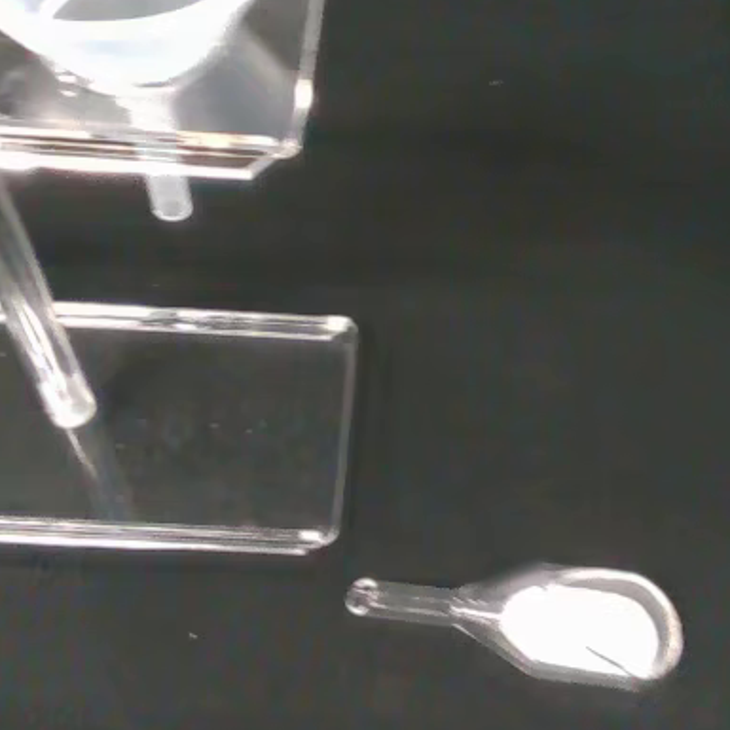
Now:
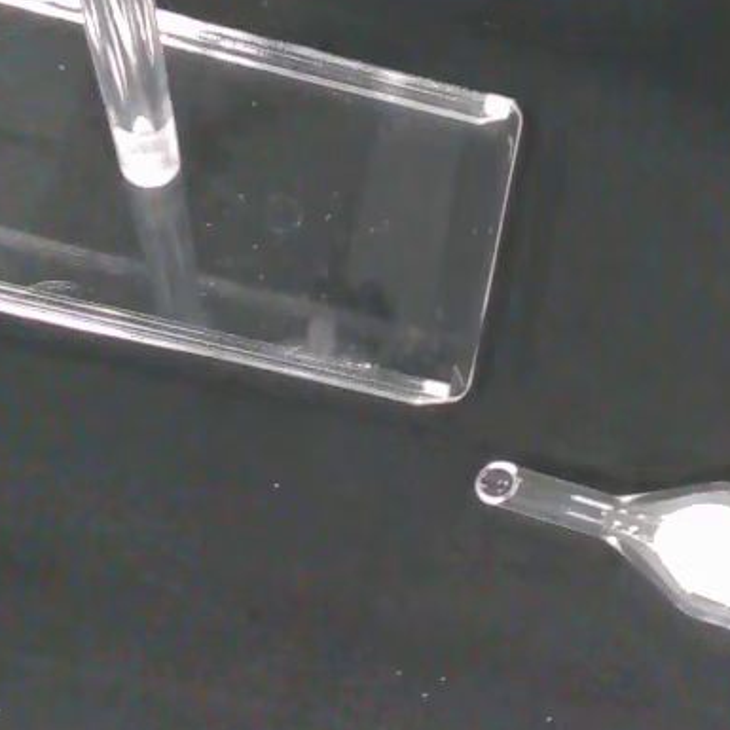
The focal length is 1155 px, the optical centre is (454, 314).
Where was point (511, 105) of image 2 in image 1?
[346, 321]
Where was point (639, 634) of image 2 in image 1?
[496, 698]
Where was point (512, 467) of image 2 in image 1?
[372, 582]
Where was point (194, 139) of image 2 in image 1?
[109, 388]
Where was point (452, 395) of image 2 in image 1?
[323, 539]
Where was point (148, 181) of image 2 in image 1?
[71, 422]
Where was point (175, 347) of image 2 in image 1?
[105, 545]
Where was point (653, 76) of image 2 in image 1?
[456, 281]
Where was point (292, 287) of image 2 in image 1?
[191, 482]
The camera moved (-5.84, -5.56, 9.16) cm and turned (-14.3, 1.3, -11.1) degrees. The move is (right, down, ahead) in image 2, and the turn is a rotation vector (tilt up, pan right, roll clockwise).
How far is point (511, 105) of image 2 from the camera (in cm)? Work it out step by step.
Same point in image 1: (346, 321)
Lens distortion: small
Corrected for the turn = (346, 321) rotated by (14.3, -1.3, 11.1) degrees = (345, 4)
Shift in x = 345 − 511 = -166 px
Pixels from centre = 345 − 454 = -109 px
Depth = (focal length × move right − pixels from centre × move ahead) / shift = (1155 × (-5.84) − (-109) × 9.16) / (-166) = (-6745.2 − (-998.44)) / (-166) = -5746.76 / (-166) = 34.6 cm
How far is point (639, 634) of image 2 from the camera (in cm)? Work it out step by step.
Same point in image 1: (496, 698)
Lens distortion: small
Corrected for the turn = (496, 698) rotated by (14.3, -1.3, 11.1) degrees = (424, 397)
Shift in y = 397 − 634 = -237 px
Pixels from centre = 397 − 314 = 83 px
Depth = (focal length × move down − pixels from centre × move ahead) / shift = (1155 × (-5.56) − 83 × 9.16) / (-237) = (-6421.8 − 760.28) / (-237) = -7182.08 / (-237) = 30.3 cm
